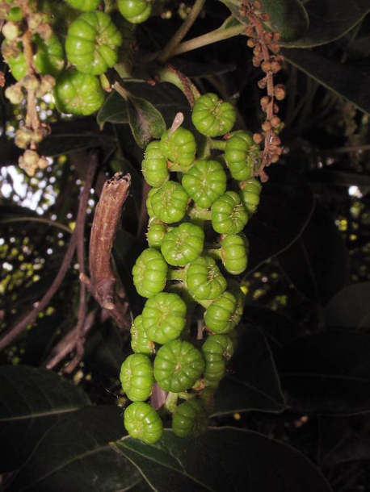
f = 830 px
direct distance the ribbed green berry seen at (x=178, y=366)–the brown woody branch seen at (x=104, y=247) (metres): 0.045
measured depth of the green fruit cluster seen at (x=191, y=270) (metres): 0.179
further back: the spot at pixel (x=179, y=371) or the fruit stem seen at (x=208, y=39): fruit stem seen at (x=208, y=39)
straight-line distance the unripe green fruit seen at (x=93, y=43) to the fruit stem seen at (x=208, y=39) (metres): 0.054
the ribbed green berry seen at (x=178, y=366) observed depth (metres): 0.177
the unripe green fruit seen at (x=93, y=43) z-depth (metres): 0.157
